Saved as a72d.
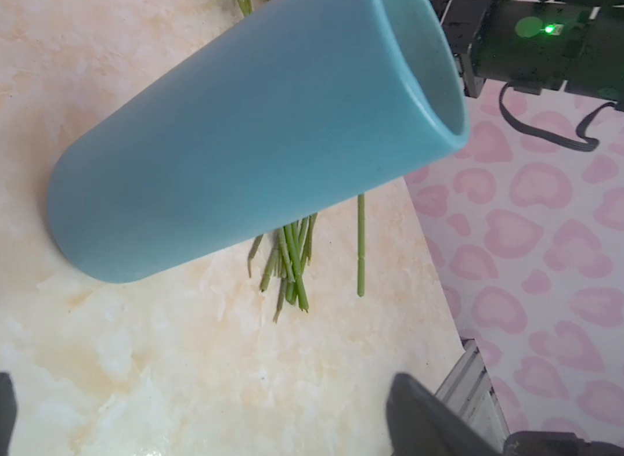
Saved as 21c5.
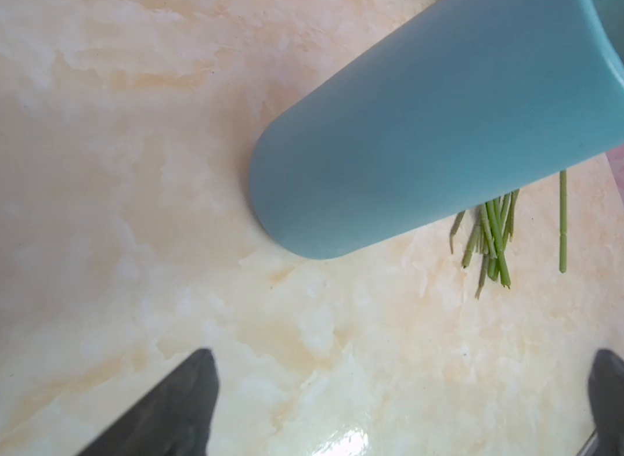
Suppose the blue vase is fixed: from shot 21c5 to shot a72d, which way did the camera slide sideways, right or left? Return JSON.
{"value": "right"}
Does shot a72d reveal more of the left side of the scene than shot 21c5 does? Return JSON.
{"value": "no"}
